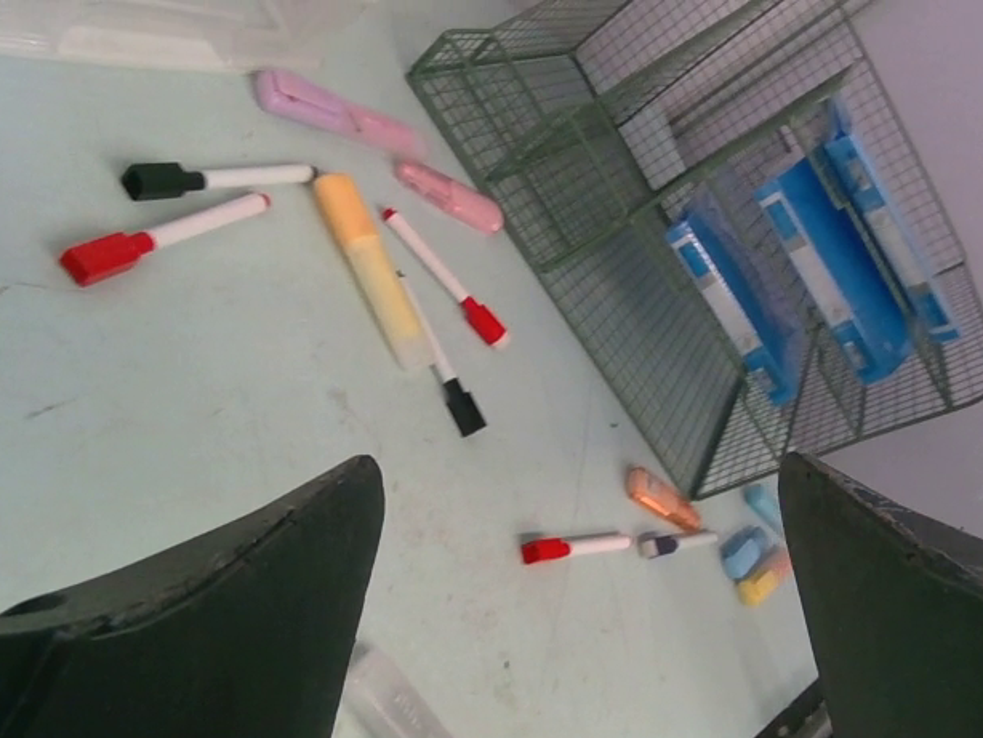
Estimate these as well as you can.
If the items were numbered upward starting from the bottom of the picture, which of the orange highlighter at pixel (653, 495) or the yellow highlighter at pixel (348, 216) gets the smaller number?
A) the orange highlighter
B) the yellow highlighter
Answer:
A
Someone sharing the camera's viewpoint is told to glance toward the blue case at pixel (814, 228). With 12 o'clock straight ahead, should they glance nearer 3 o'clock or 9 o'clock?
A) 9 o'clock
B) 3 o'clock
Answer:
B
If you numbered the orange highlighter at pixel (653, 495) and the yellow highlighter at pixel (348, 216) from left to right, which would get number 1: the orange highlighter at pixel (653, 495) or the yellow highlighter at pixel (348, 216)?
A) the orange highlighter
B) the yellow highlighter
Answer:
B
